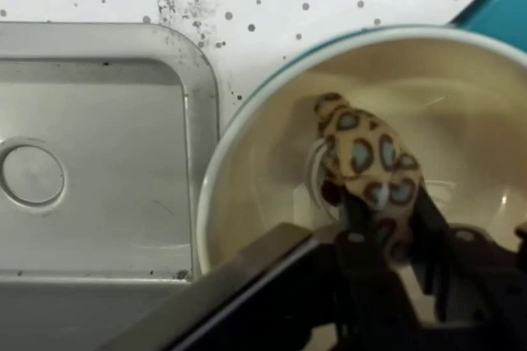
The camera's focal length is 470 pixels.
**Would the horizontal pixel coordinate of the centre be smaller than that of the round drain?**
No.

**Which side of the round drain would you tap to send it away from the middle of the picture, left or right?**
Right.

